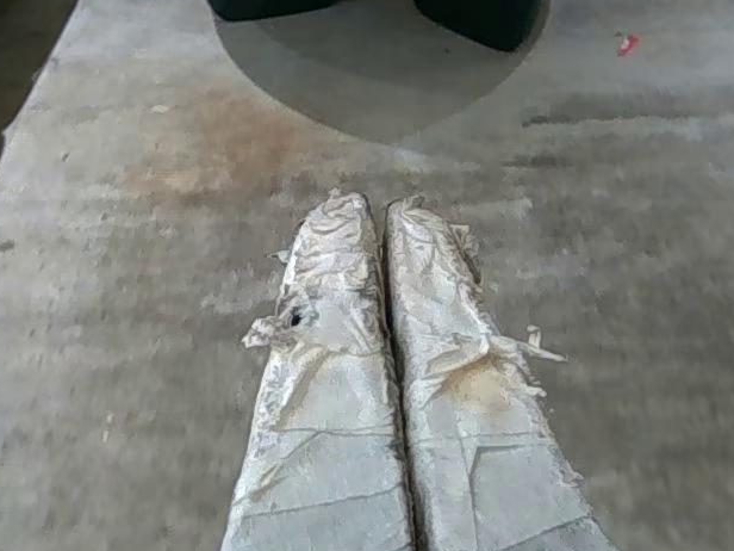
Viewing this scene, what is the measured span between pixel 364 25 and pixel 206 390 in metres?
0.78

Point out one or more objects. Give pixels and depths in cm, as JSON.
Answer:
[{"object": "rug", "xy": [678, 230], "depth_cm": 100.1}]

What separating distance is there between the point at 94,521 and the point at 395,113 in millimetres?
730

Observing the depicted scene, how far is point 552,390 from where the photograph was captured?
33.41 inches

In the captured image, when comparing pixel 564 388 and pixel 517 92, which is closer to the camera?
pixel 564 388

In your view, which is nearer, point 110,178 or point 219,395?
point 219,395

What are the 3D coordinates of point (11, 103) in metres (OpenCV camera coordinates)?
(-0.601, -0.290, 1.238)

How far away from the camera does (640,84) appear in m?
1.22

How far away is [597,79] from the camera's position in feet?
4.02

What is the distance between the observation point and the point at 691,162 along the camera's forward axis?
1.09 metres

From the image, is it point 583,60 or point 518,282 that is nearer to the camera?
point 518,282

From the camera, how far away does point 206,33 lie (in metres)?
1.36

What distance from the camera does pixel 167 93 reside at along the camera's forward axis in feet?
4.06

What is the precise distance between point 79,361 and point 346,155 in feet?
1.56

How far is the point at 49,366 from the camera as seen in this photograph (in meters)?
0.88

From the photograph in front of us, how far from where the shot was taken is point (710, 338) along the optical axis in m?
0.89

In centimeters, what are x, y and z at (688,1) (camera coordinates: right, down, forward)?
(56.1, -48.2, 137.8)

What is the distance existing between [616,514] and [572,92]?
0.69 meters
